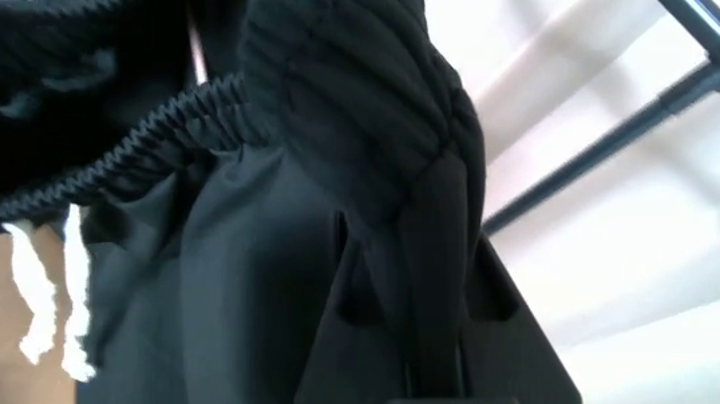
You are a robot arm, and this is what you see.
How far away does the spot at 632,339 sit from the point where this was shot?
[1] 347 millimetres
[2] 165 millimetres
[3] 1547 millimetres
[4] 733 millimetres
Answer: 4
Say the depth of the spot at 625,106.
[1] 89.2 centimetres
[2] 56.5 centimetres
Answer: 2
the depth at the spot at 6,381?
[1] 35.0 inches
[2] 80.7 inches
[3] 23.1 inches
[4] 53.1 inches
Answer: 1
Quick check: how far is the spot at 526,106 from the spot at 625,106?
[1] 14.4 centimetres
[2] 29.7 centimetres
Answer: 1
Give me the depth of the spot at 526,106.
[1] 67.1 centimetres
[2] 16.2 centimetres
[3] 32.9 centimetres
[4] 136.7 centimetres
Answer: 1
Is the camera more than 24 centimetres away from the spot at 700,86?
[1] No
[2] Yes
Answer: 2
